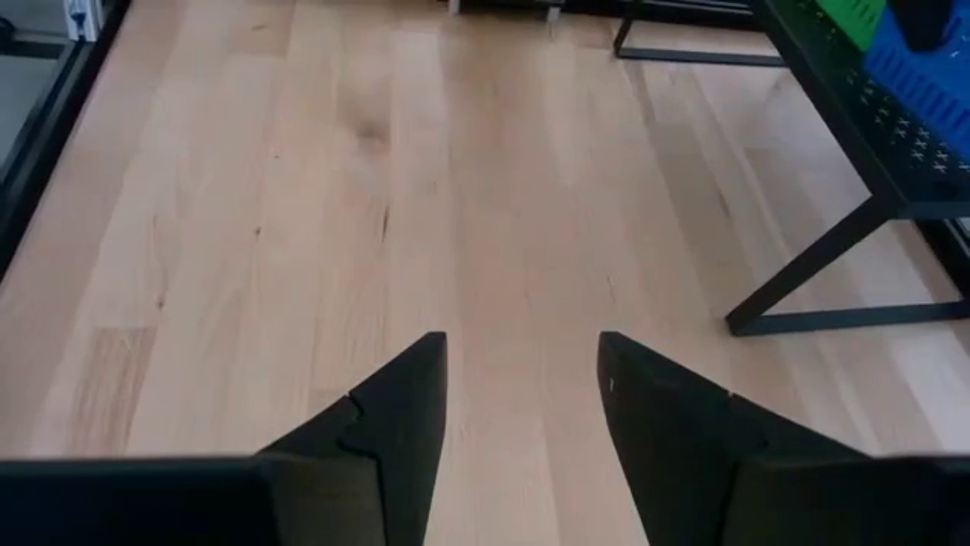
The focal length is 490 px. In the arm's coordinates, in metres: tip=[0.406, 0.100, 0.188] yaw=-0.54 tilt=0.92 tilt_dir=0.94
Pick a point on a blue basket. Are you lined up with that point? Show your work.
Blue basket: pixel (925, 76)
Where the gripper would land if lowered vertically: (456, 489)
Error right in the picture: about 0.207 m
Error up in the picture: about 0.164 m
Picture right, in the arm's axes = (cos(yaw), sin(yaw)) = (cos(-0.54), sin(-0.54)) = (0.858, -0.514)
Picture up, in the arm's axes = (-sin(yaw), cos(yaw)) = (0.514, 0.858)
Move = error right * picture right + error up * picture up = 0.207 * (0.858, -0.514) + 0.164 * (0.514, 0.858) = (0.262, 0.034) m
New position = tip + move = (0.406, 0.100) + (0.262, 0.034) = (0.668, 0.134) m
Distance to move = sqrt(0.262^2 + 0.034^2) = 0.264 m
Lined up (within 0.02 m)? 0.264 >= 0.02, so no
